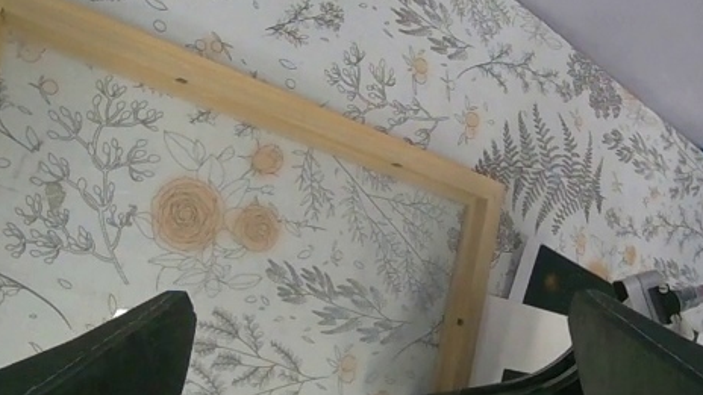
1. What's the distance from the claw tips to the wooden frame bar at <5, 5>? (in centimeters) Just the number.
24.6
